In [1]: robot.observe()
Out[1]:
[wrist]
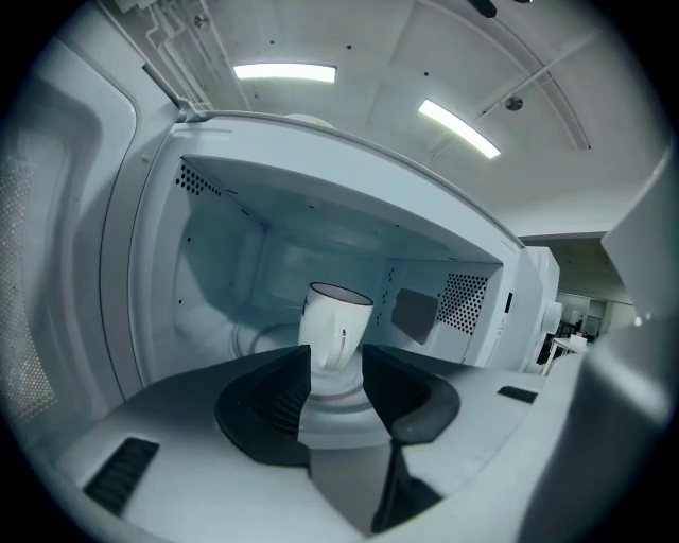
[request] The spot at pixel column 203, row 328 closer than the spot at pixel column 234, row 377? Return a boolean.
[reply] False
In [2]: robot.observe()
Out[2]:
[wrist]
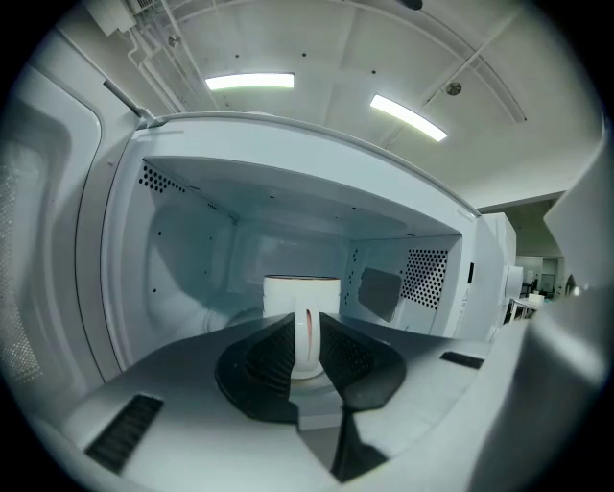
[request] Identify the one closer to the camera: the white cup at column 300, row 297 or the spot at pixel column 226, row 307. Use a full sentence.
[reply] Between the spot at pixel column 226, row 307 and the white cup at column 300, row 297, the nearer to the camera turns out to be the white cup at column 300, row 297.
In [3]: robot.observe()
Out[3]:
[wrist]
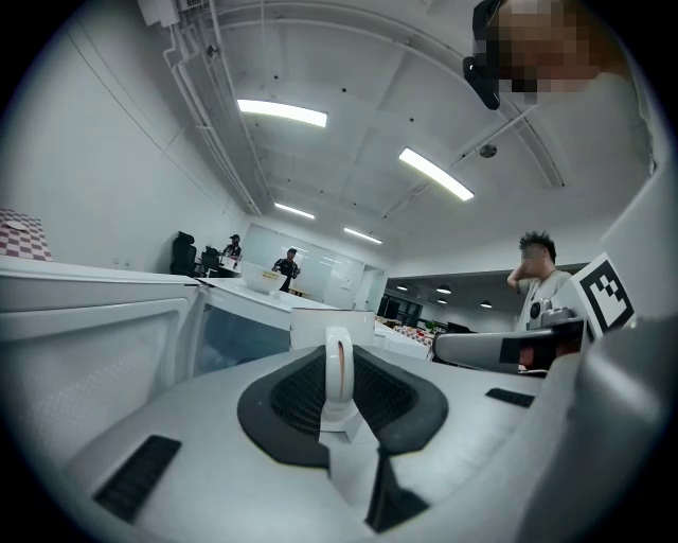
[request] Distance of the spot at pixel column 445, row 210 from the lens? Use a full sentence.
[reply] The camera is separated from the spot at pixel column 445, row 210 by 3341 mm.
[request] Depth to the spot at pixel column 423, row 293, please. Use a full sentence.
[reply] The distance between the camera and the spot at pixel column 423, row 293 comes out to 4989 mm.
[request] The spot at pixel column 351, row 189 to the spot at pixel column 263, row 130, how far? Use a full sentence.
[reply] The Euclidean distance from the spot at pixel column 351, row 189 to the spot at pixel column 263, row 130 measures 2582 mm.
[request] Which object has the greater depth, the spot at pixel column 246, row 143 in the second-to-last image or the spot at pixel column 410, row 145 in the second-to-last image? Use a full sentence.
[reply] Of the spot at pixel column 246, row 143 in the second-to-last image and the spot at pixel column 410, row 145 in the second-to-last image, the more remote from the camera is the spot at pixel column 410, row 145 in the second-to-last image.
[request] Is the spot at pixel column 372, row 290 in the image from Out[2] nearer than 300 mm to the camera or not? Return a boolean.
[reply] True
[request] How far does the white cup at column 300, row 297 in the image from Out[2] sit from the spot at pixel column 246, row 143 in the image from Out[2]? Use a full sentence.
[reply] The real-world distance between the spot at pixel column 246, row 143 in the image from Out[2] and the white cup at column 300, row 297 in the image from Out[2] is approximately 114 mm.
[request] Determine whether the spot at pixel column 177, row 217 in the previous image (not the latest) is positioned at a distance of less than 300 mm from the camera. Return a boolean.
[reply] True
